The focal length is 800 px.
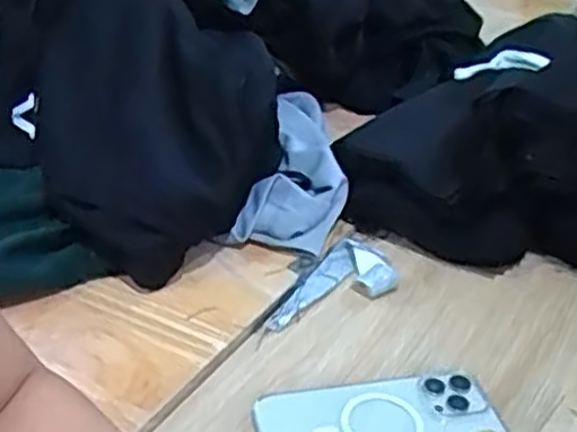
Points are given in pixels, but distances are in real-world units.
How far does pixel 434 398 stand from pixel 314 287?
5.67 inches

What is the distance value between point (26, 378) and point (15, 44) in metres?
0.508

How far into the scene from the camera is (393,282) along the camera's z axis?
25.80 inches

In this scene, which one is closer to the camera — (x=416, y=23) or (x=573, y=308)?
(x=573, y=308)

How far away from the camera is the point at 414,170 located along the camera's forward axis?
0.711 meters

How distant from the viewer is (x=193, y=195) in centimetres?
63.3

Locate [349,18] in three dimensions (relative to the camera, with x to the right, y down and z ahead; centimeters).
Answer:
(6.6, -21.5, 87.8)

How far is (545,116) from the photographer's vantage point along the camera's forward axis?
2.111 ft

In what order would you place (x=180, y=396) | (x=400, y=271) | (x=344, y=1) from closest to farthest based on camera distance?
(x=180, y=396) → (x=400, y=271) → (x=344, y=1)

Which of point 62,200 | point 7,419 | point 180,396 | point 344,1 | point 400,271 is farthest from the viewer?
point 344,1

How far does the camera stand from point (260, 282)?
2.132 feet

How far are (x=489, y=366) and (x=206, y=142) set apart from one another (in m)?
0.281

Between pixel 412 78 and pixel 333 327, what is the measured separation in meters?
0.421

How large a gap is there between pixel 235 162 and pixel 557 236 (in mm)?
283

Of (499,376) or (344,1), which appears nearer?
(499,376)

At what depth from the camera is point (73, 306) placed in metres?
0.606

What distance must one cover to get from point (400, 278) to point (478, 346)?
0.091 m

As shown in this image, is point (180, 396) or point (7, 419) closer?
point (7, 419)

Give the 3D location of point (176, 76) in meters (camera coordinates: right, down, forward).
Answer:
(-0.096, -0.120, 0.680)

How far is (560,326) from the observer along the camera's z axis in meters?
0.648

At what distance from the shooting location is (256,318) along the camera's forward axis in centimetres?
61.4

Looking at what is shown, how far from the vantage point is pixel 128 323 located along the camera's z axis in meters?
0.598

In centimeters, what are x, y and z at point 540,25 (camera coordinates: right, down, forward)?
(28.6, -21.7, 93.3)
